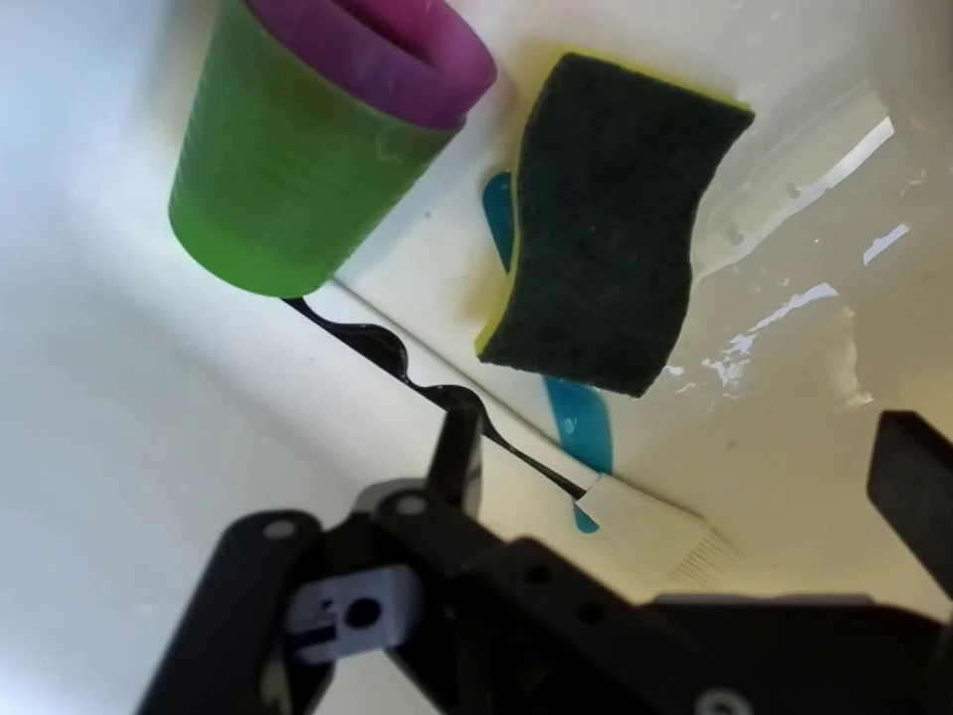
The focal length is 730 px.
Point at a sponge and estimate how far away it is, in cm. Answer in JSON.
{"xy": [631, 137], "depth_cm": 24.9}
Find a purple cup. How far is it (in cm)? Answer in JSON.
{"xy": [397, 51], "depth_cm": 18.6}
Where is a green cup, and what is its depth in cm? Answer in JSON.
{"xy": [300, 162], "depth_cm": 20.7}
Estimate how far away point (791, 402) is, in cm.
31.6
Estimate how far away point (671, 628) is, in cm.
7.9
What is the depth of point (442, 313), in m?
0.299
